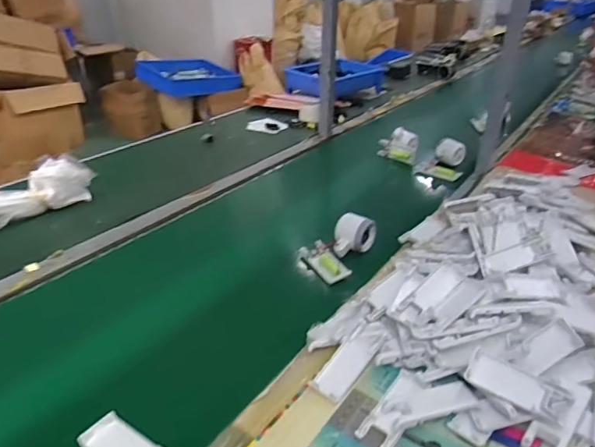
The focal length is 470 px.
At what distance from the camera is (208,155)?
4.092 feet

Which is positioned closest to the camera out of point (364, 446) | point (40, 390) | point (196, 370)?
point (364, 446)

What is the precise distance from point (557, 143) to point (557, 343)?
916 millimetres

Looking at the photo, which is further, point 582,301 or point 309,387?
point 582,301

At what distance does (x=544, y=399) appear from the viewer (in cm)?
45.7

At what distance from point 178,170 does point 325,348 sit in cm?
81.6

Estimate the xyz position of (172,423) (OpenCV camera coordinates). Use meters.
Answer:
(-0.193, 0.315, 0.738)

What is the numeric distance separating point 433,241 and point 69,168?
0.664 m

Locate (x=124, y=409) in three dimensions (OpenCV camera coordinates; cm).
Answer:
(-26.1, 28.5, 72.6)

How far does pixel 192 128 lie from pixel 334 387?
0.896 m

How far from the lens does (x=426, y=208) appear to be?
1147mm

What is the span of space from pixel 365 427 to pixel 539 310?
251 mm

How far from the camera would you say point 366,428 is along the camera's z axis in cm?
47.1

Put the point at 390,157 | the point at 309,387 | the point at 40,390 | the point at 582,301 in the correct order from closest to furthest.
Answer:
the point at 309,387, the point at 582,301, the point at 40,390, the point at 390,157

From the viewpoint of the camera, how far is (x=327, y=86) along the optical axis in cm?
121.4

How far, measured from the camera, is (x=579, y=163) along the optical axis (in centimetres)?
114.9

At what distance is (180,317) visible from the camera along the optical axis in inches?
31.00

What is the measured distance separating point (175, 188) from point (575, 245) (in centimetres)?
94.4

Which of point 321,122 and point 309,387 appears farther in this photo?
point 321,122

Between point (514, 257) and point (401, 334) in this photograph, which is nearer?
point (401, 334)

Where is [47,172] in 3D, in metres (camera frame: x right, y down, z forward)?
(-0.439, -0.087, 0.885)

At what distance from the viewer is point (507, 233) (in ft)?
2.258

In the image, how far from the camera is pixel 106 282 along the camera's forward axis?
2.524ft
